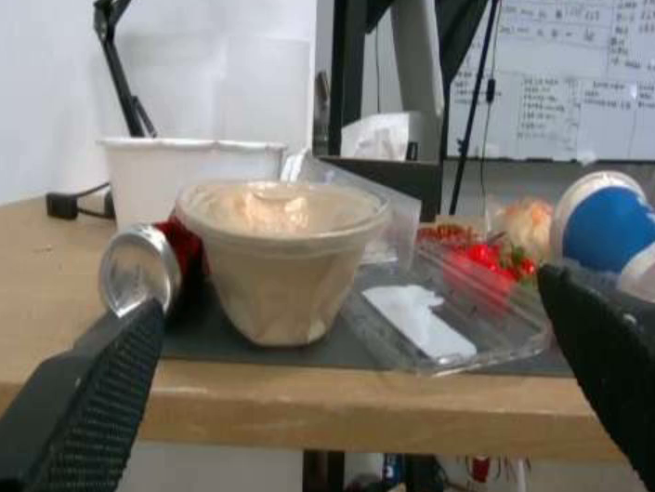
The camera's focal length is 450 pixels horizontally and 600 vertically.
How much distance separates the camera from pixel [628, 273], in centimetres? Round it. 34 centimetres
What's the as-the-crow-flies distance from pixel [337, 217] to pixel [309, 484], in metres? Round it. 1.04 metres
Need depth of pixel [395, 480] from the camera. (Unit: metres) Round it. 1.33 metres
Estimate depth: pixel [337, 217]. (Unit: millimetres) 368 millimetres
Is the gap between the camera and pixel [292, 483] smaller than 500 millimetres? no
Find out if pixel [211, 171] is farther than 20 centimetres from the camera yes
